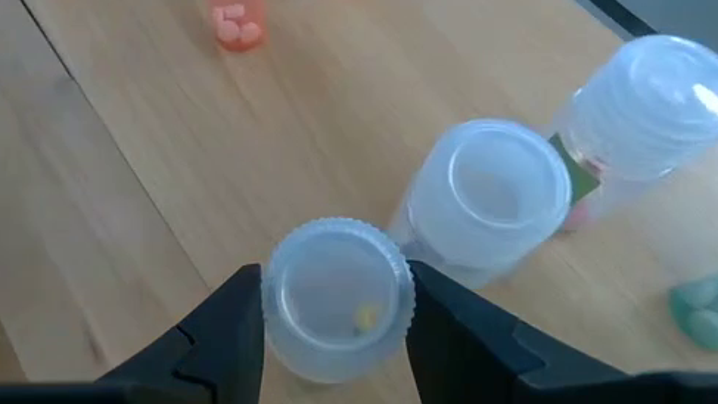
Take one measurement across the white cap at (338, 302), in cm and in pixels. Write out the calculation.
Physical size: about 3.3 cm
Opposite edges: (330, 219), (346, 379)
Size in the image = sqrt((346 - 330)^2 + (379 - 219)^2) = 161 px
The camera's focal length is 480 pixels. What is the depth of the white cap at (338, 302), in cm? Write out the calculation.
Depth = focal length * physical size / size in the image = 480 * 3.3 / 161 = 9.8 cm
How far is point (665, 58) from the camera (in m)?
0.114
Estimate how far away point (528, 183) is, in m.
0.095
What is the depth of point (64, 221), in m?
0.315
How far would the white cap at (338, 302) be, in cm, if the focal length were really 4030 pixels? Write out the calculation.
Depth = focal length * physical size / size in the image = 4030 * 3.3 / 161 = 82.6 cm
